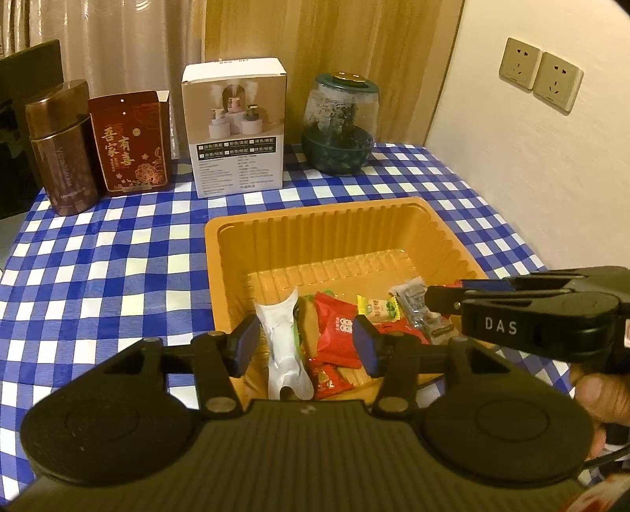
the red box located at x=131, y=145 camera distance (cm):
34.7
the red snack packet located at x=338, y=331–the red box located at x=131, y=145 distance (cm):
36.8
depth order the white product box located at x=236, y=130 vs the white packet located at x=284, y=342 - farther:
white product box
estimated depth of the red snack packet located at x=338, y=331 (cm):
25.7
